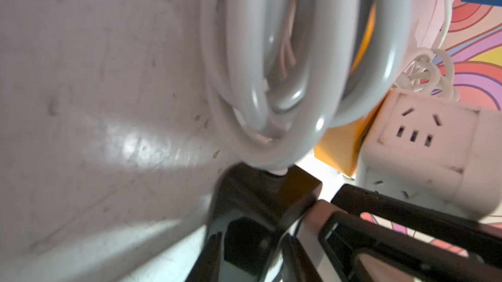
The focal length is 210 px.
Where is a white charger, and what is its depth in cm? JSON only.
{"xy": [434, 158], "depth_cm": 10.5}
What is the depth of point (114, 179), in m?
0.063
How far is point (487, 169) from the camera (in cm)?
9.6
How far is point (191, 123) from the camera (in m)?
0.075
